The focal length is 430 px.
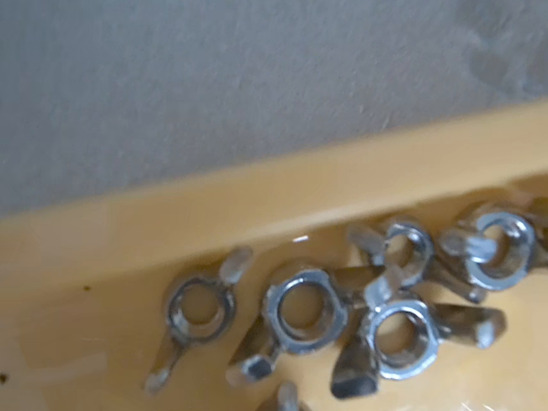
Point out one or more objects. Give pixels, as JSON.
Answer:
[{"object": "storage box", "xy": [357, 176]}]

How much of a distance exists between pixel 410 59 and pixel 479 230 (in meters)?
0.039

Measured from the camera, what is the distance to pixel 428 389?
101 millimetres

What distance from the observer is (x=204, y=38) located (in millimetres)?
93

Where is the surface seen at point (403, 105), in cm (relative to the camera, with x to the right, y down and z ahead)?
(2.9, -2.1, 9.8)

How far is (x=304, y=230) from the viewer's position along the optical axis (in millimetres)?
97

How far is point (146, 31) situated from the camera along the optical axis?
0.092 meters

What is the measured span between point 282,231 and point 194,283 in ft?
0.071

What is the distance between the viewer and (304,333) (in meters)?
0.094

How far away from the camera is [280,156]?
0.321ft

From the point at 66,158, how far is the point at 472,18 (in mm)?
93

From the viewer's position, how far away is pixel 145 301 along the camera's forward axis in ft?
0.308

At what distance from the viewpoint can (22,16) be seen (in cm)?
9.0

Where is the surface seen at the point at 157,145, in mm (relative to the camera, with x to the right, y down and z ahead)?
(-24, -11, 93)

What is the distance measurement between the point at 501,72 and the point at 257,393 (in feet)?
0.293
